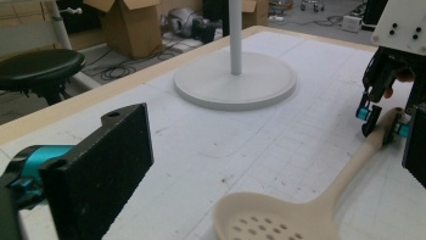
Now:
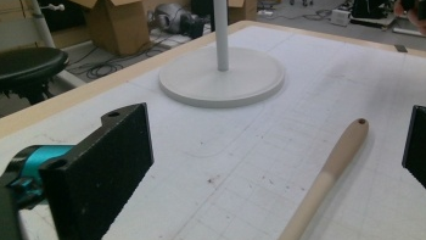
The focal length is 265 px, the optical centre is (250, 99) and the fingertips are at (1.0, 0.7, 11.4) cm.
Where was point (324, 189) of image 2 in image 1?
[336, 192]
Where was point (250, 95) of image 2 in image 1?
[262, 99]
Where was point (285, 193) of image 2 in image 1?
[296, 194]
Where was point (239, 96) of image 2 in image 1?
[251, 100]
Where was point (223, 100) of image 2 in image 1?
[236, 103]
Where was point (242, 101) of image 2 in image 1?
[255, 105]
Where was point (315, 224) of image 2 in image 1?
[326, 226]
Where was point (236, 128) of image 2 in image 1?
[249, 130]
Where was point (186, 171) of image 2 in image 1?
[201, 170]
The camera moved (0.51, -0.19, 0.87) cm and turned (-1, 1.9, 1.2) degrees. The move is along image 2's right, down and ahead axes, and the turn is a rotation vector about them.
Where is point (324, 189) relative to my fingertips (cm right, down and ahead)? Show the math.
In image 1: (336, 192)
Lens distortion: small
Without the rotation = (336, 192) rotated by (1, -1.9, -1.2) degrees = (328, 184)
Disparity in y = 184 - 189 = -5 px, too small to triangulate
Depth ≈ 24.8 cm
Right of the camera = (x - centre x) · depth / focal length = (324 - 250) · 24.8 / 265 = 6.9 cm
Down from the camera = (y - centre y) · depth / focal length = (189 - 99) · 24.8 / 265 = 8.4 cm
From the fingertips = (right, down, depth) - fingertips = (6.9, 8.4, 24.8) - (1.0, 0.7, 11.4) = (5.9, 7.7, 13.4) cm
Between the fingers? no
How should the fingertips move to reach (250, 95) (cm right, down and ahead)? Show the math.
In image 1: (262, 99)
Lens distortion: small
Without the rotation = (262, 99) rotated by (1, -1.9, -1.2) degrees = (253, 94)
Disparity in x = 253 - 250 = 3 px, too small to triangulate
Depth ≈ 37.5 cm
Right of the camera = (x - centre x) · depth / focal length = (250 - 250) · 37.5 / 265 = 0.0 cm
Down from the camera = (y - centre y) · depth / focal length = (95 - 99) · 37.5 / 265 = -0.6 cm
From the fingertips = (right, down, depth) - fingertips = (0.0, -0.6, 37.5) - (1.0, 0.7, 11.4) = (-1.0, -1.3, 26.1) cm
Between the fingers? no
